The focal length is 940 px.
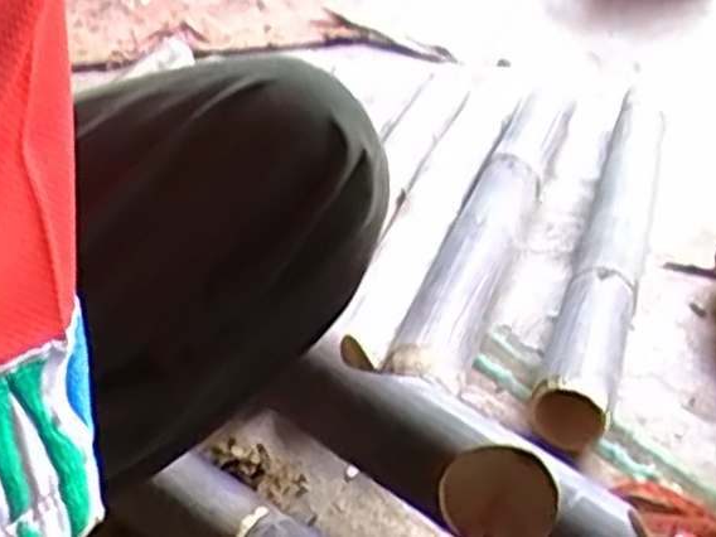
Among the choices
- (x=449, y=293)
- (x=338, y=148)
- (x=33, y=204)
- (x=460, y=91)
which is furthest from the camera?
(x=460, y=91)

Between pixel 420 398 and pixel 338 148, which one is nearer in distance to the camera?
pixel 338 148

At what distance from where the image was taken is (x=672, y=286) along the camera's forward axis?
84.6 cm

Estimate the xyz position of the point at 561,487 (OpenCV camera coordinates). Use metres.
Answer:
(0.118, 0.127, 0.543)

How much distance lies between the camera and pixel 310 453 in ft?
2.219

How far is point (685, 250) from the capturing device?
95.1cm

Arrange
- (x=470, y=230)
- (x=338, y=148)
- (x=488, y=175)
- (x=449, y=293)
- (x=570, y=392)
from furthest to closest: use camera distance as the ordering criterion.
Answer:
(x=488, y=175) → (x=470, y=230) → (x=449, y=293) → (x=570, y=392) → (x=338, y=148)

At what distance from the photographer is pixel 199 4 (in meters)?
1.521

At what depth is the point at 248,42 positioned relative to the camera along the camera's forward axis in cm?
138.9

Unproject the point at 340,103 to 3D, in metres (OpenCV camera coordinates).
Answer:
(-0.007, -0.068, 0.384)

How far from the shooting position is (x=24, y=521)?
9.55 inches

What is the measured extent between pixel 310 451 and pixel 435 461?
0.480ft

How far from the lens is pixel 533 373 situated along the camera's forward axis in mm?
743

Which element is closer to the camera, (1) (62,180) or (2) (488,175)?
(1) (62,180)

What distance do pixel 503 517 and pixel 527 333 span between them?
28.0 centimetres

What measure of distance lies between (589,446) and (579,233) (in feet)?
0.995

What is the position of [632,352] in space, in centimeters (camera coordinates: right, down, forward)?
(23.1, 7.1, 78.6)

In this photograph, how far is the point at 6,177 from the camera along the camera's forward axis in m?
0.224

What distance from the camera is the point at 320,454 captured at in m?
0.673

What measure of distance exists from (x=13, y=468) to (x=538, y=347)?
23.91 inches

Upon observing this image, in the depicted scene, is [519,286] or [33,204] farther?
[519,286]

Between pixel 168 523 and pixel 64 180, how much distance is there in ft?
1.271

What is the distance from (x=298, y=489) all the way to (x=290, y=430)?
0.157 feet
